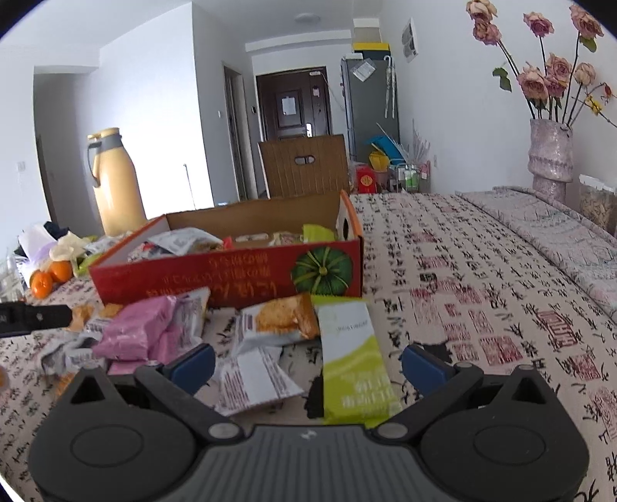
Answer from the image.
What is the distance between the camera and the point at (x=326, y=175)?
124 centimeters
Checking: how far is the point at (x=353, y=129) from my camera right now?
276 centimeters
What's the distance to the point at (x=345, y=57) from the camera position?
236 centimeters
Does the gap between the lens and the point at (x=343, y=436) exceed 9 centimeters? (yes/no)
no
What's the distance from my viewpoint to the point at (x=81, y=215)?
294 centimeters
